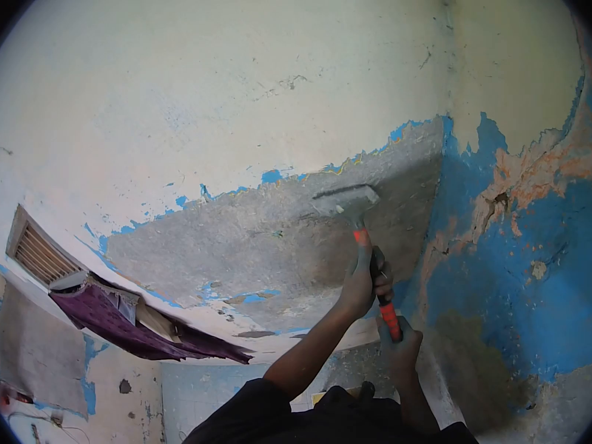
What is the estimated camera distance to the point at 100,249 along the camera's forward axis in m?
0.373

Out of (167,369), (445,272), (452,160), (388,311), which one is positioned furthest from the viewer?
(167,369)

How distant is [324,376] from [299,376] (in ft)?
5.236

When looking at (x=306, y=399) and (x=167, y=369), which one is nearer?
(x=306, y=399)

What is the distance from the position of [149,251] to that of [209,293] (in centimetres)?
22.1

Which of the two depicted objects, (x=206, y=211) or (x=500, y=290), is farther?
(x=206, y=211)

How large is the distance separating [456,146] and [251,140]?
293mm

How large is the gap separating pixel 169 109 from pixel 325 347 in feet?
1.391

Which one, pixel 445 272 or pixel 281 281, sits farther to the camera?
pixel 281 281

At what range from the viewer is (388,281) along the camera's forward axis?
33.2cm

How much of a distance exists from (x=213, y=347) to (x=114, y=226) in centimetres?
89.1

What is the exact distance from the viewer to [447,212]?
1.149 feet

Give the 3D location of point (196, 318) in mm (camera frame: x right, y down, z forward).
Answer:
(-356, 336, 699)

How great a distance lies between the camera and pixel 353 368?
155.8cm

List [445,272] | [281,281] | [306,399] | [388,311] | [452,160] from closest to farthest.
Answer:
[452,160] < [388,311] < [445,272] < [281,281] < [306,399]

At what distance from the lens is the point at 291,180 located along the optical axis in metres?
0.326

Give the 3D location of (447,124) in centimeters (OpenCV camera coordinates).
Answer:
(22.2, -14.6, 25.9)

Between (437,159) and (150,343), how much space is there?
51.36 inches

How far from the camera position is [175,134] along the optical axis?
243 millimetres

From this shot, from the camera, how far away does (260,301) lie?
641 millimetres

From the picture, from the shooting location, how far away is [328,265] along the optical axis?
1.723ft

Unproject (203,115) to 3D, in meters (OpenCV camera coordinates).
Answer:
(-0.110, -0.127, 0.234)

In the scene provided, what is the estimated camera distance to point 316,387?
5.043 ft
